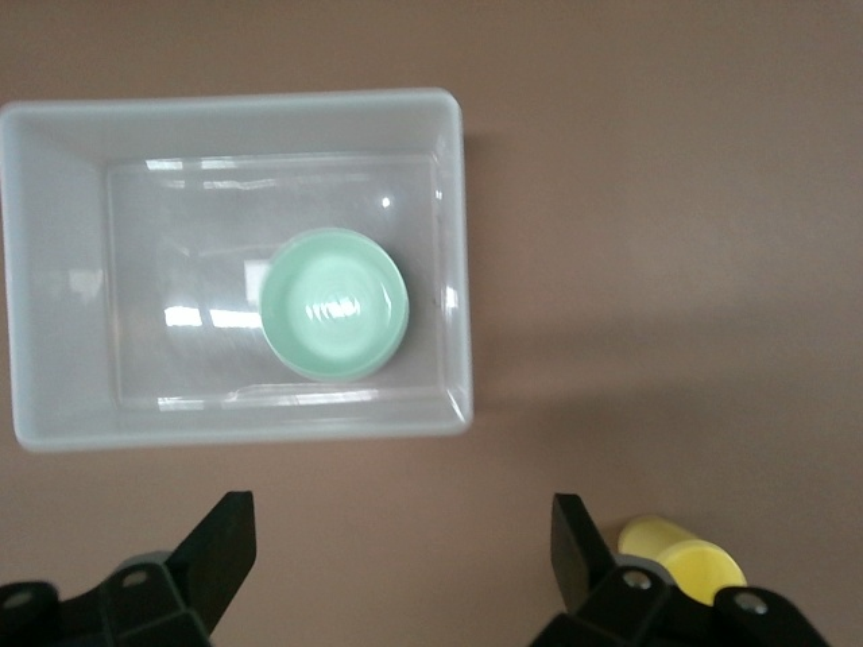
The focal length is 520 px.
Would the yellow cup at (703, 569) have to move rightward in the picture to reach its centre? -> no
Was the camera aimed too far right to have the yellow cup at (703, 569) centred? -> no
